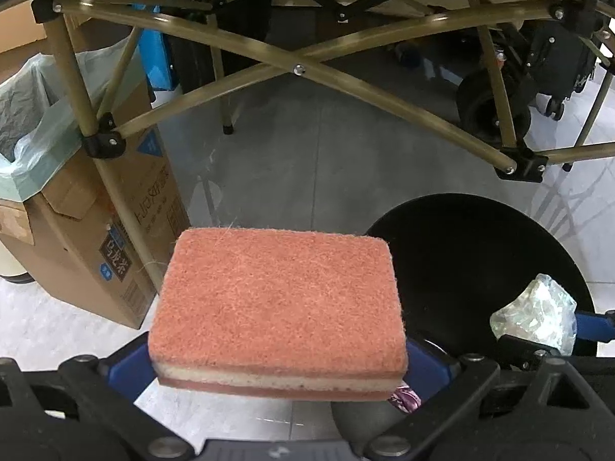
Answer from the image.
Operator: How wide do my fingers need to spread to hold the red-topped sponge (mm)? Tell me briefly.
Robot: The red-topped sponge measures 91 mm across.
